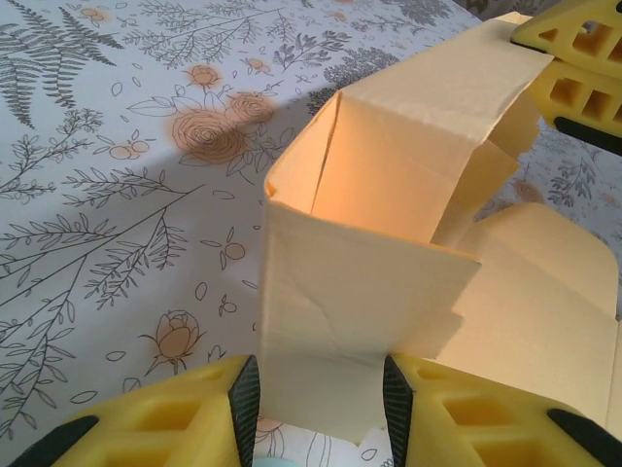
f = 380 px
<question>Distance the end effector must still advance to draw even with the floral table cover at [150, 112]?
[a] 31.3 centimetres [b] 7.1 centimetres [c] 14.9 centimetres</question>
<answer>c</answer>
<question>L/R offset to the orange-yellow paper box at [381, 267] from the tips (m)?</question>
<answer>0.011 metres to the right</answer>
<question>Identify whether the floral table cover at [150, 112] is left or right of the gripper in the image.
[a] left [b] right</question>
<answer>a</answer>
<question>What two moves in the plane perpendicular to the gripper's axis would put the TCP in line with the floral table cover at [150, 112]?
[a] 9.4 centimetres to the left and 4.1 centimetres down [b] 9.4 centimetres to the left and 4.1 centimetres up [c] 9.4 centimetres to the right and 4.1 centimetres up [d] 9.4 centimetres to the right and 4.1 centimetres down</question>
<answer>b</answer>
